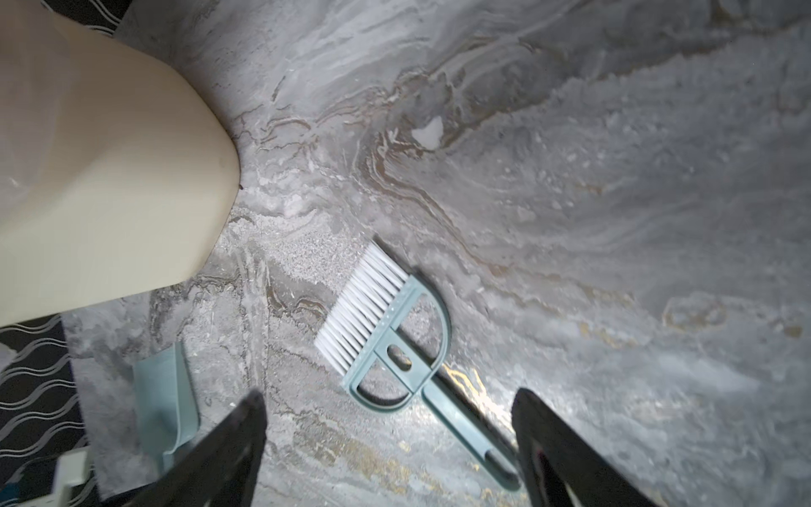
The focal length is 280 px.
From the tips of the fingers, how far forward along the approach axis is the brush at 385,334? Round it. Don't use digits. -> Ten centimetres
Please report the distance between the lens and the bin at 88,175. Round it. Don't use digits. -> Seventeen centimetres
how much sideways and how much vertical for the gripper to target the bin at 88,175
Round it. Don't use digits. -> Eighteen centimetres left, then five centimetres up
